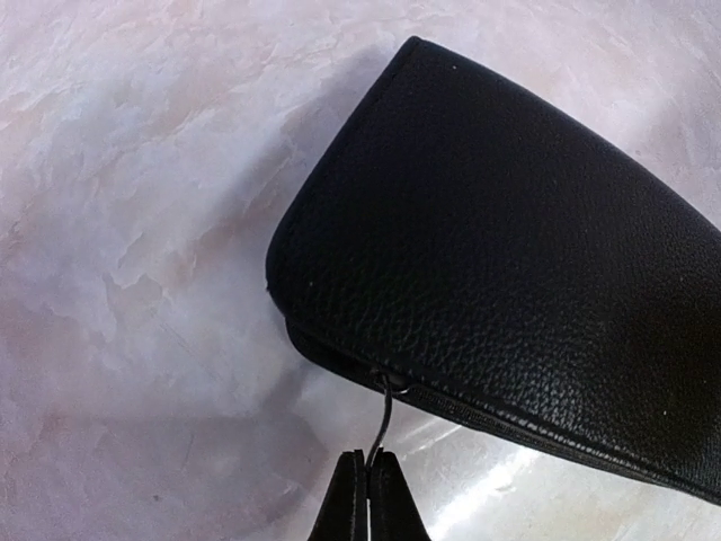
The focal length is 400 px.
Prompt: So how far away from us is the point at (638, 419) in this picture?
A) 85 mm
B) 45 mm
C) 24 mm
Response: A

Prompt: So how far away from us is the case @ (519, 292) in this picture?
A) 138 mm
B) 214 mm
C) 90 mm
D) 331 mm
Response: C

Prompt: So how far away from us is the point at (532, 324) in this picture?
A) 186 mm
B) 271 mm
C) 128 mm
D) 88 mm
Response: D

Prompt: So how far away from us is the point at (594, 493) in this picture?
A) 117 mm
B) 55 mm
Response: A

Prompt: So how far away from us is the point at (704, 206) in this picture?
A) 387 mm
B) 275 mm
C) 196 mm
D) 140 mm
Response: D

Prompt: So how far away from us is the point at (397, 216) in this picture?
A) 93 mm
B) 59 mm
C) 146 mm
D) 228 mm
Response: A

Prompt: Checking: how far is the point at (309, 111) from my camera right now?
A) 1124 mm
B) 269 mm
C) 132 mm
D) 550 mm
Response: C

